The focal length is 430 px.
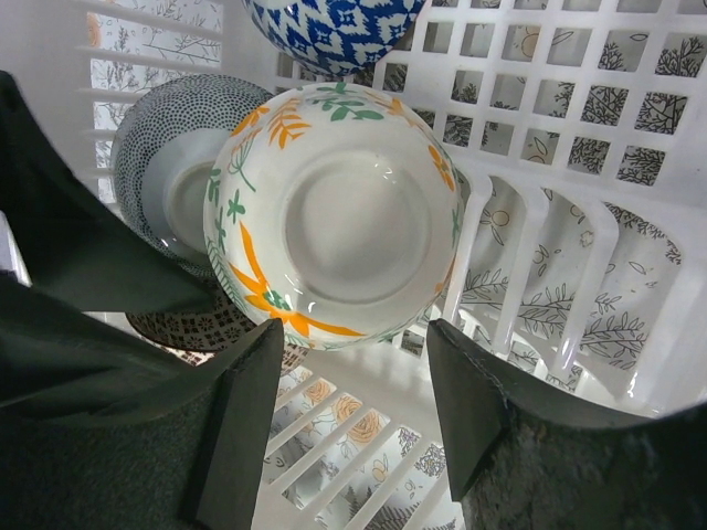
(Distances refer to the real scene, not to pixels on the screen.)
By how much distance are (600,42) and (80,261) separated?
0.232m

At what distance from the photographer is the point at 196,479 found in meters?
0.071

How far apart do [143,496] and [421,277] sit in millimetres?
119

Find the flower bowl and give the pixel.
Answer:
(331, 221)

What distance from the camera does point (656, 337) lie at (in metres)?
0.139

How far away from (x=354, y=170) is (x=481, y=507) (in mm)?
106

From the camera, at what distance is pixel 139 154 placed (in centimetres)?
20.5

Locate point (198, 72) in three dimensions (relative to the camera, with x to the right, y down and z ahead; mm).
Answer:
(-121, -151, 327)

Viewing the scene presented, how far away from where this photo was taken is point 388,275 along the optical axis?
15.7 cm

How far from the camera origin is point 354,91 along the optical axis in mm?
167

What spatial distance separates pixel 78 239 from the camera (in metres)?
0.177

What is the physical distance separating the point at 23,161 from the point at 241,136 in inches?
3.08

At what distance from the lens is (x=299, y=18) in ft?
0.634

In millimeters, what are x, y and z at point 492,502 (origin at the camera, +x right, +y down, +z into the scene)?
(26, 44, 82)

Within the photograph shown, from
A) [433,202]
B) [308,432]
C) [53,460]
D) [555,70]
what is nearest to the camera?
[53,460]

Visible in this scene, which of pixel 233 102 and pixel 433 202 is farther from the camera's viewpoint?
pixel 233 102

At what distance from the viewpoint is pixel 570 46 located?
0.175 metres

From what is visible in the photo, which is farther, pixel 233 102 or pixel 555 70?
pixel 233 102
